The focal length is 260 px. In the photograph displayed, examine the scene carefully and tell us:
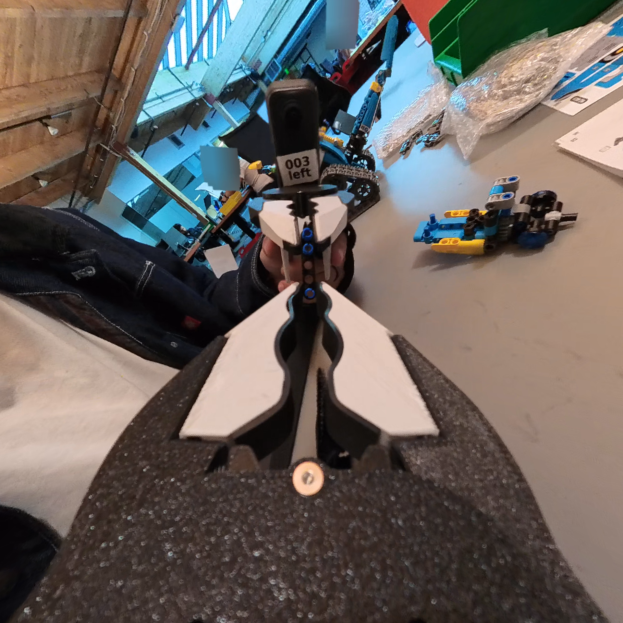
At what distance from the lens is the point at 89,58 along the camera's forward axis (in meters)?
3.64

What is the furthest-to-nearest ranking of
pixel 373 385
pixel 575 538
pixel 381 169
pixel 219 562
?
pixel 381 169, pixel 575 538, pixel 373 385, pixel 219 562

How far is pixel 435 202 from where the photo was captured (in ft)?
0.98

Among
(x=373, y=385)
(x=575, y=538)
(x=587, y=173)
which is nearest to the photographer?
(x=373, y=385)

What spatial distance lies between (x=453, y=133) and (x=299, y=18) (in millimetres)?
6618

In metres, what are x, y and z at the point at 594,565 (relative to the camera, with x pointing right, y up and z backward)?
(0.102, -0.092, -0.094)

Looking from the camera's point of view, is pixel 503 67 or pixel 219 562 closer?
pixel 219 562

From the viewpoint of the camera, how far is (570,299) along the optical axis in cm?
15.0

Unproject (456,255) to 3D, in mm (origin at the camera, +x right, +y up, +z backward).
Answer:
(128, 49, -231)

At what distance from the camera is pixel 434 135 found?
1.289ft

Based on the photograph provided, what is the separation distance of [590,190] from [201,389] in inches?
10.57

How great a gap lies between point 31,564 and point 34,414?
110 mm

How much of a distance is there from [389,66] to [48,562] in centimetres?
62.5

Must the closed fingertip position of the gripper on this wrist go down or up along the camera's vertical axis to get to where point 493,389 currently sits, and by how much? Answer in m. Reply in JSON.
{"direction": "down", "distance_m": 0.060}

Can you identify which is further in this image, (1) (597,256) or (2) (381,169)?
(2) (381,169)

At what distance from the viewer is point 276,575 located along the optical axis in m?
0.04

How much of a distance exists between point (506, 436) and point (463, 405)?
0.09 meters

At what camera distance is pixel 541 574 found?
0.04 m

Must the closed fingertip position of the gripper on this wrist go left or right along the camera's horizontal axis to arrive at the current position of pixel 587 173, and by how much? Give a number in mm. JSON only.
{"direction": "right", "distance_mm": 200}

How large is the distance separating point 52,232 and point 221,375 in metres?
0.35

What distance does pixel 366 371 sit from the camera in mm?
80

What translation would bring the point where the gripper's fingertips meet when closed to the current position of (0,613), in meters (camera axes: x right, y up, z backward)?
(-0.206, -0.216, -0.022)

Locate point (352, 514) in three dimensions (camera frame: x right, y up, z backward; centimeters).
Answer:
(0.7, -3.6, -4.7)

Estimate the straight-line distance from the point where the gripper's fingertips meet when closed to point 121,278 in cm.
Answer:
29.7

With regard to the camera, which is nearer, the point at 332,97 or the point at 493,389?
the point at 493,389

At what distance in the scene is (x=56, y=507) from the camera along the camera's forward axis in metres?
0.22

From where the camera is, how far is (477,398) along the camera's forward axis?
0.15m
